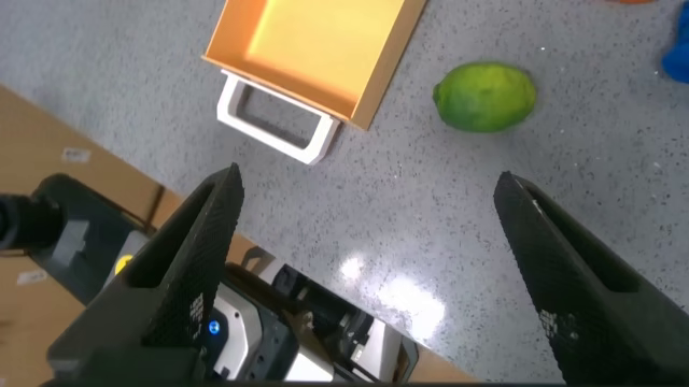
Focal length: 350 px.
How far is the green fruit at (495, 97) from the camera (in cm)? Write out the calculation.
True size ≈ 8.6 cm
Edges: (433, 97), (535, 97)
Apparent size = 535 − 433 = 102 px
Distance = focal length × true size ÷ apparent size = 350 × 8.6 ÷ 102 = 29.5 cm
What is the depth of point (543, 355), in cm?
31.9
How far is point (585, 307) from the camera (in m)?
0.07
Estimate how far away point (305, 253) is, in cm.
40.3
